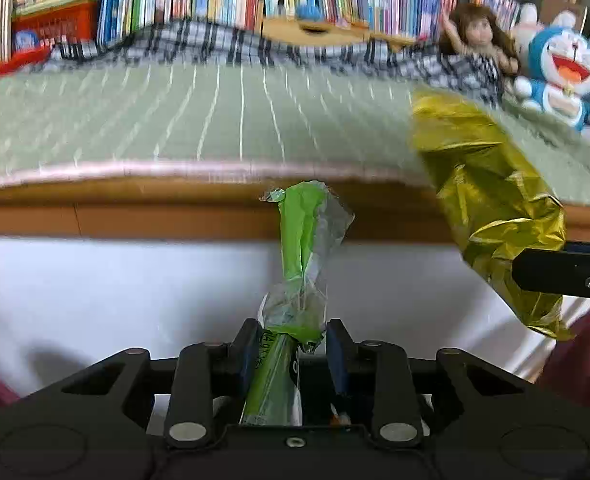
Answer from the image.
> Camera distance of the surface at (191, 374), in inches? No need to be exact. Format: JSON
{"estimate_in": 3}
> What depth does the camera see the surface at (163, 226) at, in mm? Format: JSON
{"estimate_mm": 278}
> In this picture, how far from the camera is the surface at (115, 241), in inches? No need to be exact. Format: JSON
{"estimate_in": 12}
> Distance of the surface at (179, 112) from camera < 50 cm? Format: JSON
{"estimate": true}
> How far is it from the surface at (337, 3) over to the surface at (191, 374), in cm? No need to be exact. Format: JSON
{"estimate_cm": 90}
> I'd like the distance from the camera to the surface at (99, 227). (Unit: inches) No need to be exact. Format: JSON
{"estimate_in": 11}
